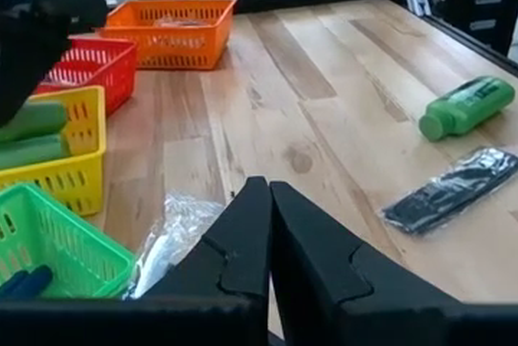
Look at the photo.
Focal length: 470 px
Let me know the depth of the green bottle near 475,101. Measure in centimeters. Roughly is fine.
44 cm
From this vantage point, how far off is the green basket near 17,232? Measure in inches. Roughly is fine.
13 in
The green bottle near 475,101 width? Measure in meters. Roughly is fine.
0.04 m
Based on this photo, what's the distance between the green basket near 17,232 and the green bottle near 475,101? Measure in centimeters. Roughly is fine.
41 cm
